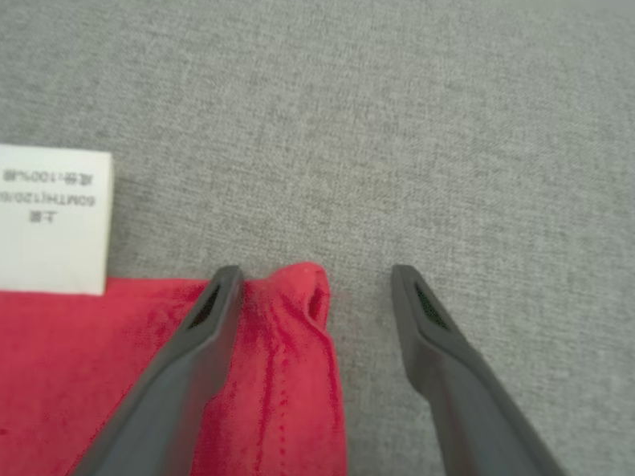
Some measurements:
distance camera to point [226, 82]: 0.123 m
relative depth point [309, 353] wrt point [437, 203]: -0.033 m
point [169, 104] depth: 0.116 m
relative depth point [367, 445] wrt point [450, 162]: -0.034 m
